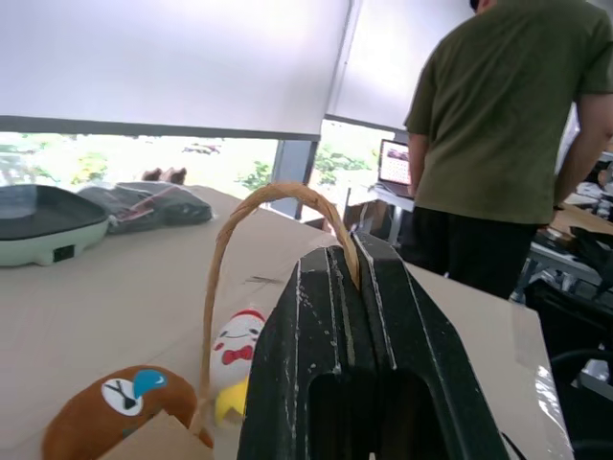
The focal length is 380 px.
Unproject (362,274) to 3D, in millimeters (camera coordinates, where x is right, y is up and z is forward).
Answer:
(11, -9, 75)

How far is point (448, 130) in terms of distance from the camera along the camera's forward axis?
103.1cm

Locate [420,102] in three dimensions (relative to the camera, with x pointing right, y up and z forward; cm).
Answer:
(32.9, 38.1, 112.6)

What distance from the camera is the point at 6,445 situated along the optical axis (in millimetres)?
257

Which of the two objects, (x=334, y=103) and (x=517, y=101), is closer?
(x=517, y=101)

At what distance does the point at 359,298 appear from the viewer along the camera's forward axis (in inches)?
2.78

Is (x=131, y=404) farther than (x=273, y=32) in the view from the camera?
No

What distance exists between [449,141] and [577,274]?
0.61 meters

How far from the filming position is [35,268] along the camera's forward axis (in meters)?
0.47

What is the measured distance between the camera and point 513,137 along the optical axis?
0.93 meters

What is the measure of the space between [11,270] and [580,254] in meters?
1.46

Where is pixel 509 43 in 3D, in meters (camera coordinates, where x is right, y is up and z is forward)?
(0.484, 0.452, 0.910)

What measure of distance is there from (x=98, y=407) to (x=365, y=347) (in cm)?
27.5

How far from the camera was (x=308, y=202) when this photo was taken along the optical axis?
0.09 metres

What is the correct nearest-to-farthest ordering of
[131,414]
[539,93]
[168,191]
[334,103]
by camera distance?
[131,414], [168,191], [539,93], [334,103]

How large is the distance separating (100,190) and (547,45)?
101.0 centimetres

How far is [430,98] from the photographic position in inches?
43.39

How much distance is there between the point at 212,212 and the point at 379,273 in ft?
2.34

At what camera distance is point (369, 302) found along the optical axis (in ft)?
0.22

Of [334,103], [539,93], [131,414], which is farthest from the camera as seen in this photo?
[334,103]

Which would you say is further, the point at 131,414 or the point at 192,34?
the point at 192,34

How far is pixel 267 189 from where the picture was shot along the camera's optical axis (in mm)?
102

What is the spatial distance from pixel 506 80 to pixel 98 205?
93.5 cm
